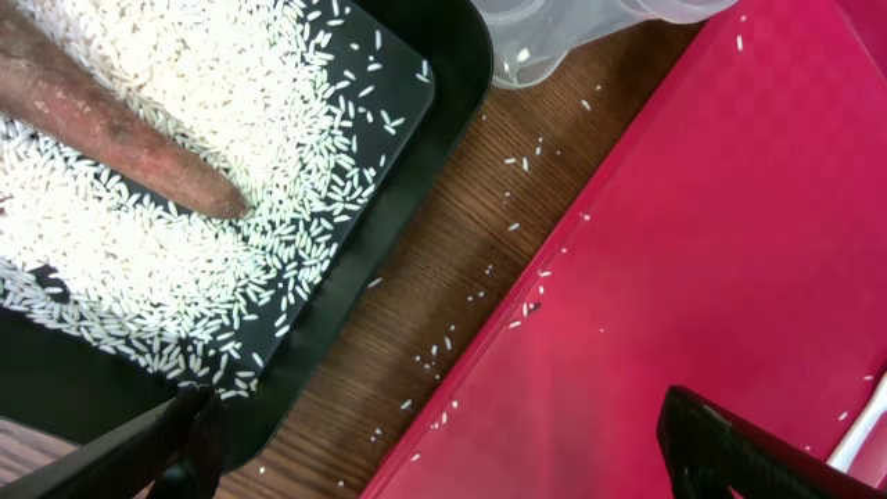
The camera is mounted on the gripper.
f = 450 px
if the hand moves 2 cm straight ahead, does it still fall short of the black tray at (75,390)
yep
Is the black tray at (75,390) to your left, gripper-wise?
yep
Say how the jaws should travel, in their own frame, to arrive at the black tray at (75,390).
12.7 cm left; 3.9 cm down; 4.6 cm forward
